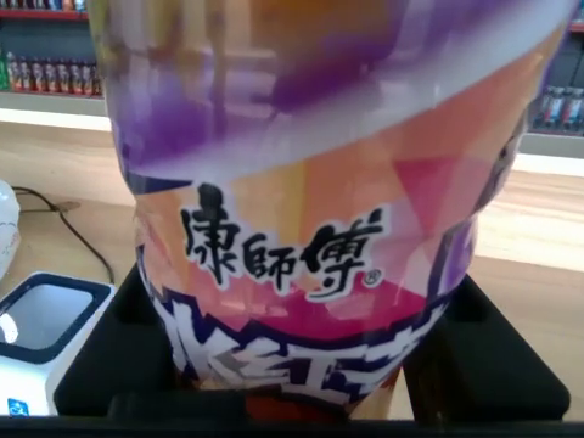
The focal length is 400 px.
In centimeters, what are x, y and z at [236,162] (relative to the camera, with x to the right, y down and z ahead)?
(-0.8, -0.8, 5.2)

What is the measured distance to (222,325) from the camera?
0.066 metres

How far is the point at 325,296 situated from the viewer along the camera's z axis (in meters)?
0.062

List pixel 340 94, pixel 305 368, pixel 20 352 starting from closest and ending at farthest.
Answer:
pixel 340 94 < pixel 305 368 < pixel 20 352

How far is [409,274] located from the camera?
0.064m

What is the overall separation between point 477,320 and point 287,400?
4.4 cm

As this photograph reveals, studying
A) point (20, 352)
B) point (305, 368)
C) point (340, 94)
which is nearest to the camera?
point (340, 94)

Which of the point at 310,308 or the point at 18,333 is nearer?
the point at 310,308

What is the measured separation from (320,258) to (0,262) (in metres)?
0.479

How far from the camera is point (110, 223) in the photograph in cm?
55.8

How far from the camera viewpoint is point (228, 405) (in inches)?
2.41

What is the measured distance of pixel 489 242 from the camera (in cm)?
54.4

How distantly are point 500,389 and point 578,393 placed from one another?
14.33 inches

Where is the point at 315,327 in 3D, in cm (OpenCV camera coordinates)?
(0.4, 1.8, 6.5)

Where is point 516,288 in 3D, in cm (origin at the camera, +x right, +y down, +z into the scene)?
(26.2, 8.2, 48.5)

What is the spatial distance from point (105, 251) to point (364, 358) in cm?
49.0

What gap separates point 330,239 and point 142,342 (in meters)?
0.044

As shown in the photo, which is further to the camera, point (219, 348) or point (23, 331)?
point (23, 331)

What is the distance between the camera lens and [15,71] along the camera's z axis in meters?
1.878

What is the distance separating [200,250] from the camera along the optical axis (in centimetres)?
6.0

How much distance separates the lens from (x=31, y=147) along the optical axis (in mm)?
616

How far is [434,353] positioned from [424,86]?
2.23 inches

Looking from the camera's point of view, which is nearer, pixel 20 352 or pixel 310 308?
pixel 310 308
